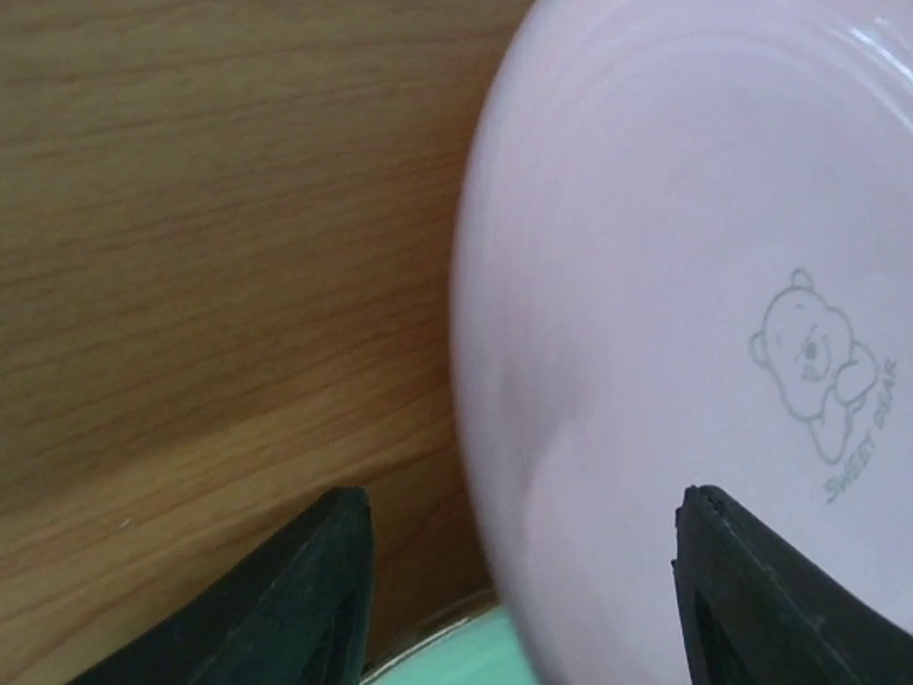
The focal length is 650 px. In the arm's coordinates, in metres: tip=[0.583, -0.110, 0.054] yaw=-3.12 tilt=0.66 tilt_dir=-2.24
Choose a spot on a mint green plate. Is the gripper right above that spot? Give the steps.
Mint green plate: pixel (475, 652)
Spot straight below the gripper: (445, 480)
Error right in the image ≈ -0.001 m
Error up in the image ≈ -0.024 m
Image right, in the arm's axes = (cos(yaw), sin(yaw)) = (cos(-3.12), sin(-3.12)) = (-1.000, -0.022)
Image up, in the arm's axes = (-sin(yaw), cos(yaw)) = (0.022, -1.000)
Move = error right · image right + error up · image up = -0.001 · (-1.000, -0.022) + (-0.024) · (0.022, -1.000) = (0.000, 0.024) m
Goal = tip + move = (0.583, -0.110) + (0.000, 0.024) = (0.583, -0.086) m
Length of the move = √(0.000² + 0.024²) = 0.024 m
Lined up (within 0.02 m)? 0.024 ≥ 0.02, so no
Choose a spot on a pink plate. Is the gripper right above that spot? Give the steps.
Pink plate: pixel (752, 254)
Spot straight below the gripper: (445, 480)
Error right in the image ≈ 0.063 m
Error up in the image ≈ 0.045 m
Image right, in the arm's axes = (cos(yaw), sin(yaw)) = (cos(-3.12), sin(-3.12)) = (-1.000, -0.022)
Image up, in the arm's axes = (-sin(yaw), cos(yaw)) = (0.022, -1.000)
Move = error right · image right + error up · image up = 0.063 · (-1.000, -0.022) + 0.045 · (0.022, -1.000) = (-0.062, -0.046) m
Goal = tip + move = (0.583, -0.110) + (-0.062, -0.046) = (0.521, -0.156) m
Length of the move = √((-0.062)² + (-0.046)²) = 0.077 m
Lined up (within 0.02 m)? 0.077 ≥ 0.02, so no
